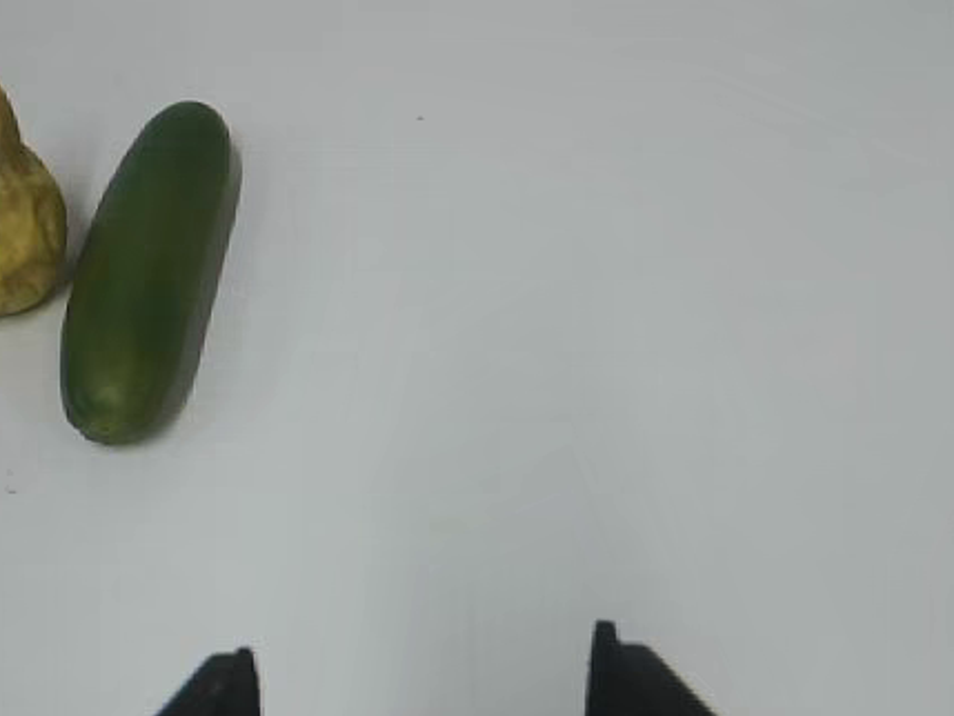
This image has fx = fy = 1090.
What's the grasp width for the cucumber? In inches, please.
2.3 in.
distance from camera to the cucumber? In inches, please.
16.3 in.
